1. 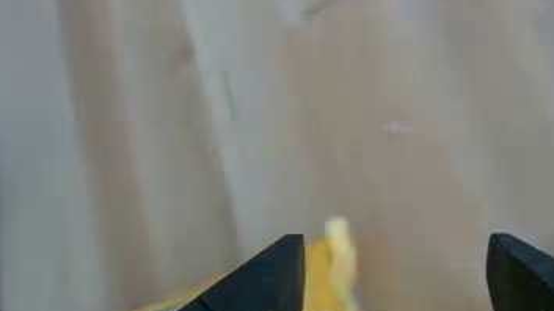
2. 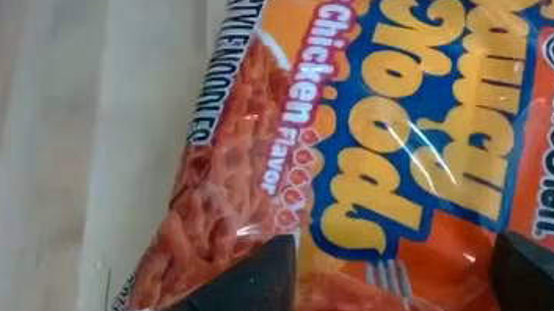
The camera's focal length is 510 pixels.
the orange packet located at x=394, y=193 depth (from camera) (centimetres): 11.1
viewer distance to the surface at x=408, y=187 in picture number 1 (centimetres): 18.2
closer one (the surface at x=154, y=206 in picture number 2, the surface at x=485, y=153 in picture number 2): surface at x=485, y=153 in picture number 2
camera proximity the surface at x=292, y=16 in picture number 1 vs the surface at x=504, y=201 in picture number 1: surface at x=504, y=201 in picture number 1
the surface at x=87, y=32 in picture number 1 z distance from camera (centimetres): 29.6
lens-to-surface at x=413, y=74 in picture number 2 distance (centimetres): 12.3
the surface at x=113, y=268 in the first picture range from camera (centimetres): 24.3
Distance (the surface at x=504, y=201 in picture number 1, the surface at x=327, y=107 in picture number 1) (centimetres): 8.0
